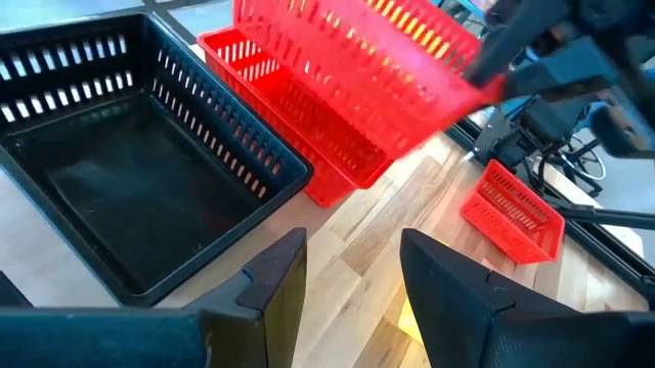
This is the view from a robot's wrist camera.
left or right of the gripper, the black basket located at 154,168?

Left!

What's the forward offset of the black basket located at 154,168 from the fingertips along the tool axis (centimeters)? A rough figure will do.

Estimated 11cm.

